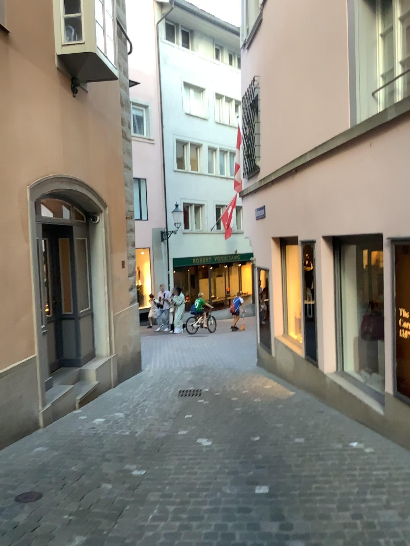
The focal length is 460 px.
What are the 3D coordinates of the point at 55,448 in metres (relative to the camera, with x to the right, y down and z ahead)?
(-1.39, 1.69, 4.25)

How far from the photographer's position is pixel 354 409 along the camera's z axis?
4.89m

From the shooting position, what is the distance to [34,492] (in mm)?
3260

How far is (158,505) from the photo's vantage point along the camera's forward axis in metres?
3.03

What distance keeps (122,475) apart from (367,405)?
2.65m

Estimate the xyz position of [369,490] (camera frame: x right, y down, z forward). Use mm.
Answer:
(1129, 1528, 3109)

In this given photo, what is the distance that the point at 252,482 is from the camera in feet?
11.0

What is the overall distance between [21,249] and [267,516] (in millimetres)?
3340

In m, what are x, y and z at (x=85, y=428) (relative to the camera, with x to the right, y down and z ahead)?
(-1.26, 1.72, 4.84)

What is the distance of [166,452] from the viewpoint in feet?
13.4

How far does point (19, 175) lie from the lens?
4727 millimetres

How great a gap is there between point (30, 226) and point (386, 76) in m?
3.83

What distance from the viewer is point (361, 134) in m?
4.34

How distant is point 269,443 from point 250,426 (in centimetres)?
56

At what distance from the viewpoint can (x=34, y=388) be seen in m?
4.72

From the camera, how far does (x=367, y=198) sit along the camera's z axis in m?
4.39

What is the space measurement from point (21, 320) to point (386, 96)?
418 cm
